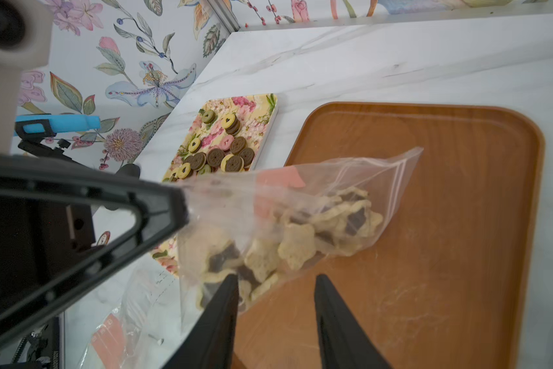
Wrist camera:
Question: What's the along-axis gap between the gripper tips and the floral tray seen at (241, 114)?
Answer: 347mm

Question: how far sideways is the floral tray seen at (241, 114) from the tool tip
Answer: 68mm to the left

